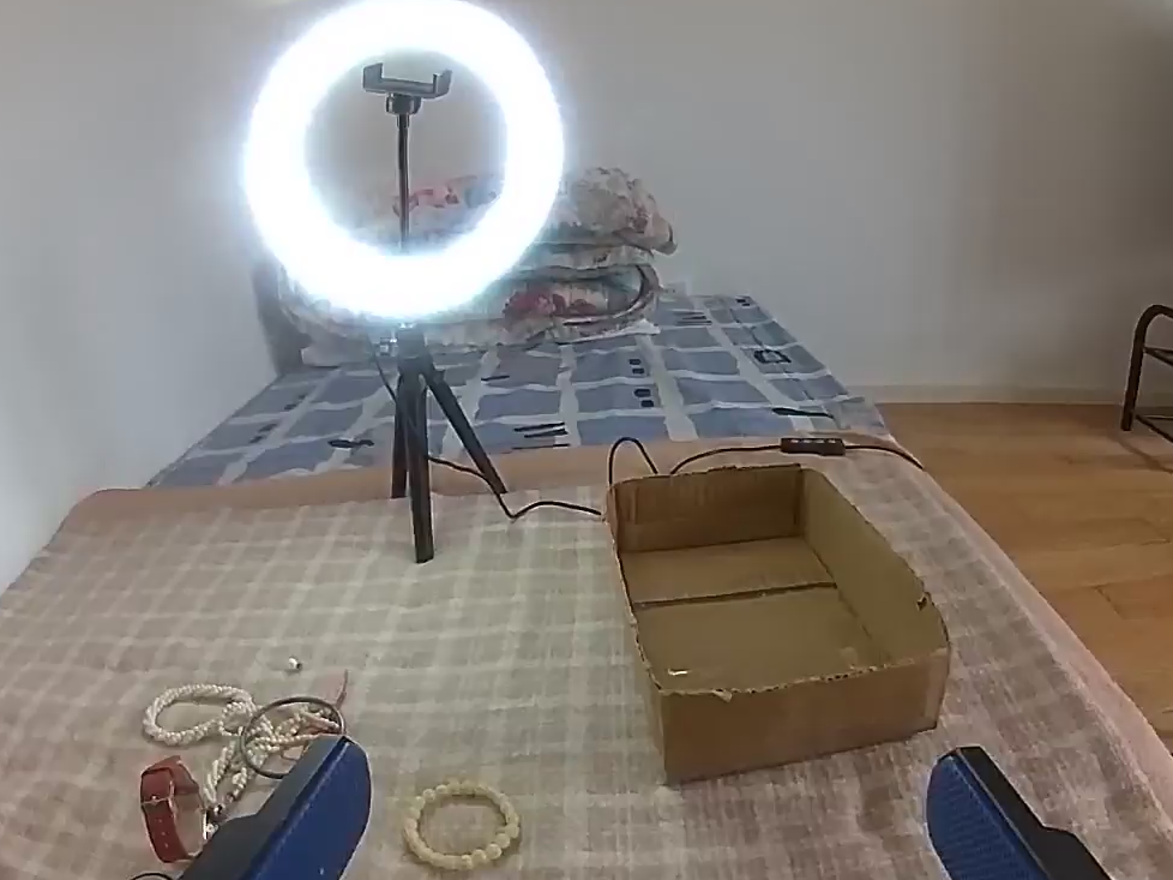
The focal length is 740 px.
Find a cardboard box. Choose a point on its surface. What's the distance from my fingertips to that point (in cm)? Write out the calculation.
Where the fingertips would meet: at (647, 736), depth ≈ 12.9 cm
Cardboard box: at (784, 633), depth ≈ 48.7 cm
Forward = object depth - fingertip depth = 48.7 - 12.9 = 35.8 cm
Right of the fingertips ≈ 9.5 cm
Down from the fingertips ≈ 3.1 cm
Total distance = √(forward² + right² + down²) = √(35.8² + 9.5² + 3.1²) = 37.2 cm
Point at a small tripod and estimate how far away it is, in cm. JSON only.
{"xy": [417, 372], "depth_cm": 61.8}
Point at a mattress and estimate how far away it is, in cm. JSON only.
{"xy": [704, 372], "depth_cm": 114.3}
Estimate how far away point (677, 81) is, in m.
1.546
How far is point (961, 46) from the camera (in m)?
1.488
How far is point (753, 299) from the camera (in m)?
1.815
